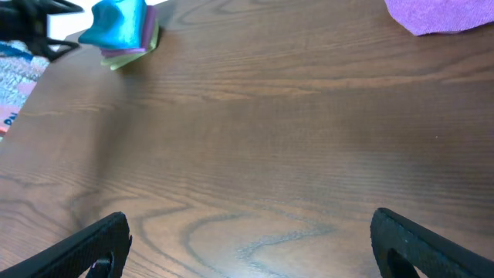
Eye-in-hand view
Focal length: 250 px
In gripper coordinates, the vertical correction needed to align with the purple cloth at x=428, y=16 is 8.0 centimeters up.
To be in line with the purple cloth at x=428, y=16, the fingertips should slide 22.1 centimeters right.
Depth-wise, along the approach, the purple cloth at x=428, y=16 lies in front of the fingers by 26.6 centimeters.
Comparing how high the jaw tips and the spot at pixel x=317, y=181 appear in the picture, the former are lower.
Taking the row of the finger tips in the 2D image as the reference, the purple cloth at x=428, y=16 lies above it.
